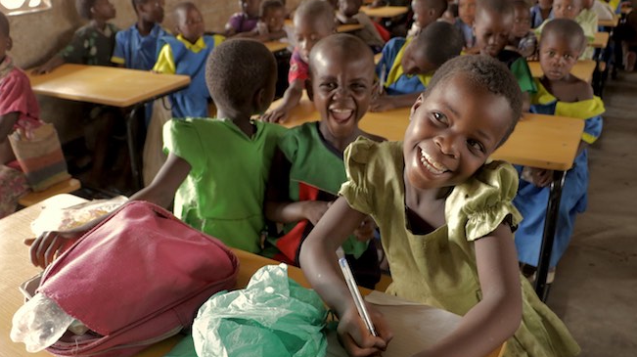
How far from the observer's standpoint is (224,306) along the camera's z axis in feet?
2.61

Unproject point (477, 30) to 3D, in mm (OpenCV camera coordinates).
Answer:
(812, -757, 2797)

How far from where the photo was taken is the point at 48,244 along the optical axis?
105 cm

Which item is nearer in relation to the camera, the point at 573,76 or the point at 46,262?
the point at 46,262

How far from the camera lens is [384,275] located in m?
1.54

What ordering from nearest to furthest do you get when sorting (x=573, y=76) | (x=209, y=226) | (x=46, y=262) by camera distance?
(x=46, y=262), (x=209, y=226), (x=573, y=76)

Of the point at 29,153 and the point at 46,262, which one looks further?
the point at 29,153

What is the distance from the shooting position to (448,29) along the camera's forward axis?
7.64ft

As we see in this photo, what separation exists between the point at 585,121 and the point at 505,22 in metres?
0.68

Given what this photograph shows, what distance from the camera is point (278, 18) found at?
166 inches

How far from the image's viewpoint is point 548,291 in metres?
2.28

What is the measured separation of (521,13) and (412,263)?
313 centimetres

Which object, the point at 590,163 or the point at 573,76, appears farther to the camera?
the point at 590,163

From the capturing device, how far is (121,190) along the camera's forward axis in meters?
3.38

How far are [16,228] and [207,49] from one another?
228 cm

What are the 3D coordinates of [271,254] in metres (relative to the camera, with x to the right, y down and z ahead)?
(-0.13, 0.21, 1.52)

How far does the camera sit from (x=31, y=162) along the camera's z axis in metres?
2.11

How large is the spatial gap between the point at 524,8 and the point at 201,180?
10.4 feet

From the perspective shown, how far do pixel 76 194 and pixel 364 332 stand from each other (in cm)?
262

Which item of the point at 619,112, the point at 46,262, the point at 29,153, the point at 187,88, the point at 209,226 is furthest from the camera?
the point at 619,112

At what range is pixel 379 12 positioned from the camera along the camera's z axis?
19.3 ft

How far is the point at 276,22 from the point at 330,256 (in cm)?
347

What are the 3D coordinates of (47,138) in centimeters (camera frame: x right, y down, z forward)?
(-107, -16, 218)
